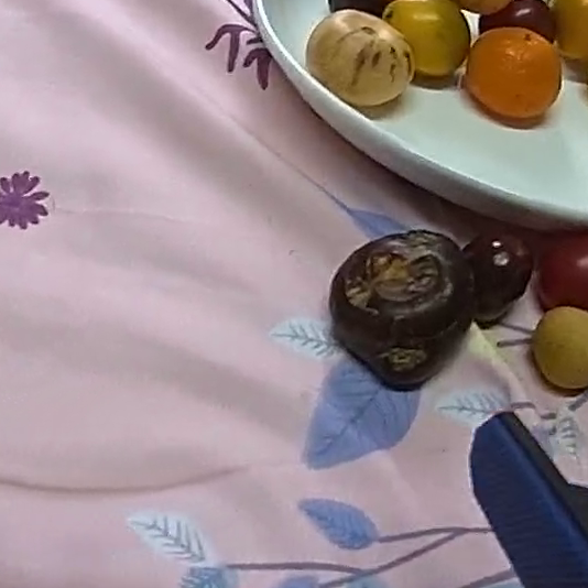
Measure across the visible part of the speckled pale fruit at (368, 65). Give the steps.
Physical size ≈ 4.4 cm
Opposite edges: (318, 22), (401, 93)
Size in pixels = √((401 − 318)² + (93 − 22)²) = 109 px
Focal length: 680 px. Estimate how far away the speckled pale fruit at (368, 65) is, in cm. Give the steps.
Distance from the camera = focal length × physical size / size in pixels = 680 × 4.4 / 109 = 27.4 cm
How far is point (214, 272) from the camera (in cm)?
22.5
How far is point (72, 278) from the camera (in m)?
0.220
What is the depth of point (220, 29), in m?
0.317
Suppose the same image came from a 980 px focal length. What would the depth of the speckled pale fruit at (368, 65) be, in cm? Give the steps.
Distance from the camera = focal length × physical size / size in pixels = 980 × 4.4 / 109 = 39.6 cm
